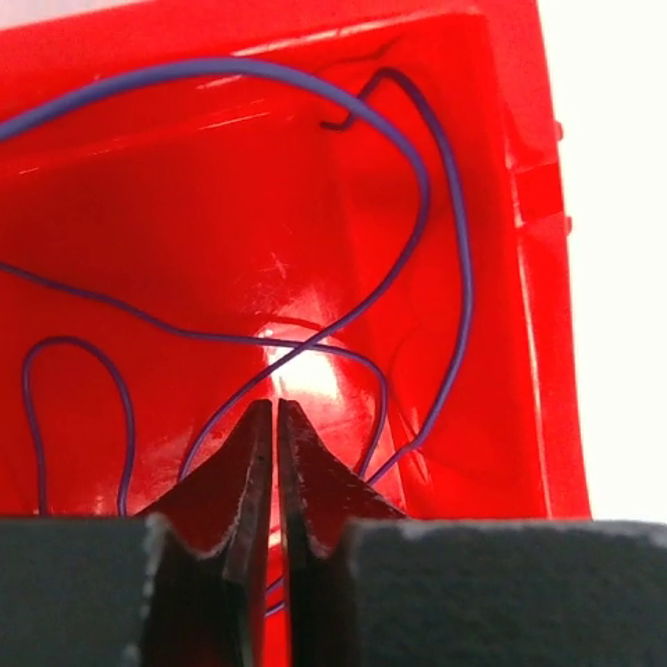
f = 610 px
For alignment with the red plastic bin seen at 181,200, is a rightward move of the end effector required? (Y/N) N
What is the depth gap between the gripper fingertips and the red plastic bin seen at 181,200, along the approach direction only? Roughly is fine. 0.04 metres
